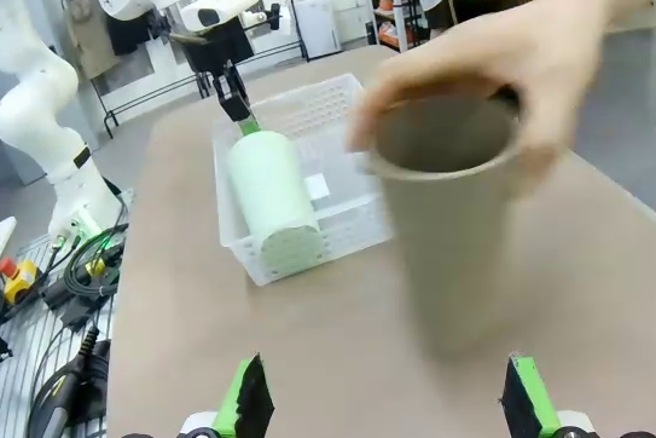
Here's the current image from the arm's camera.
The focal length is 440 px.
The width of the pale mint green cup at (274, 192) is 7.0 cm.
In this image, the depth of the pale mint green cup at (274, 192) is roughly 42.6 cm.
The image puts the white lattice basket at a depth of 61.6 cm.
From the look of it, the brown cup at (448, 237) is 23.0 cm from the camera.
